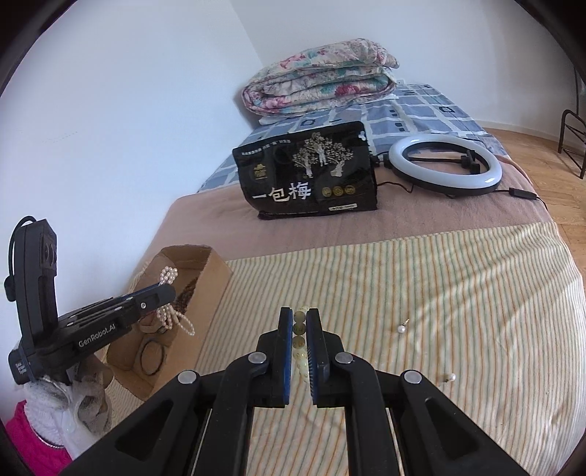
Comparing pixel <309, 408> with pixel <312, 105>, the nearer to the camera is pixel <309, 408>.
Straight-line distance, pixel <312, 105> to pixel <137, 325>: 42 inches.
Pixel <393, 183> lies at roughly 14 inches from the camera.
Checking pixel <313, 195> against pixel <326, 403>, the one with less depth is pixel <326, 403>.
